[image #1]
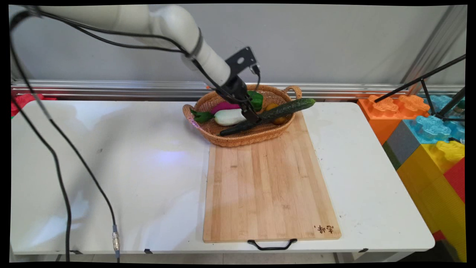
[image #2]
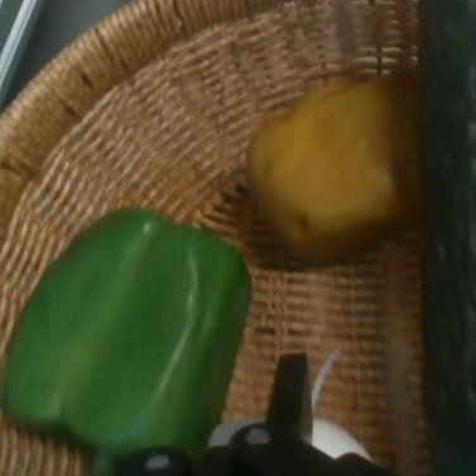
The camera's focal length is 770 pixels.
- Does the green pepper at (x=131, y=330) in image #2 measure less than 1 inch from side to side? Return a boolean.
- false
